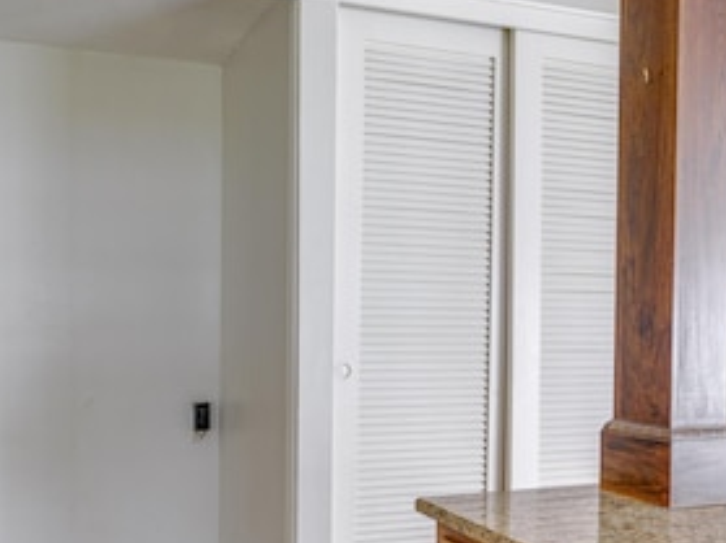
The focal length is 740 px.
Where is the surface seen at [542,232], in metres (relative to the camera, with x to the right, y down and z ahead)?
(0.63, -0.13, 2.86)

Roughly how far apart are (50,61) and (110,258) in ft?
2.74

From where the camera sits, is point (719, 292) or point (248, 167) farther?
point (248, 167)

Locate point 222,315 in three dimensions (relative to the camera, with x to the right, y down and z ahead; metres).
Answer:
(-0.62, 0.20, 3.17)

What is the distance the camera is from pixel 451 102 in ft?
9.02

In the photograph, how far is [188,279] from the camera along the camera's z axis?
3.16 meters

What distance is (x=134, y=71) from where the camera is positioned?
3111 millimetres

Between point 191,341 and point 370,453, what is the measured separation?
1.03 metres

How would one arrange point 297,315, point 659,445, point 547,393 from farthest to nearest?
point 547,393
point 297,315
point 659,445

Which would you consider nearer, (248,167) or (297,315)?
(297,315)

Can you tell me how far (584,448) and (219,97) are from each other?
6.83 ft

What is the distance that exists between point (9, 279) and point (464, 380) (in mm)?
1833

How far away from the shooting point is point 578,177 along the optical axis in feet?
9.66

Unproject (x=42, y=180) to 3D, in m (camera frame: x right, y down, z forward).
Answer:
(-1.32, -0.37, 2.93)

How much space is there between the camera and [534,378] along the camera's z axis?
2.80 meters

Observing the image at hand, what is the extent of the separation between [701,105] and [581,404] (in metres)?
1.54

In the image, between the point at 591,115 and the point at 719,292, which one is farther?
the point at 591,115

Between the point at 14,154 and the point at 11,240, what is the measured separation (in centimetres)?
35

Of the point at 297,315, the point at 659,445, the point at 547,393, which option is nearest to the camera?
the point at 659,445

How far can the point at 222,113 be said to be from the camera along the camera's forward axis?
326 cm

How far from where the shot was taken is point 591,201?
296cm

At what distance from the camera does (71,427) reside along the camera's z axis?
2.91 meters

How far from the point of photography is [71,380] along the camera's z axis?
2921 mm
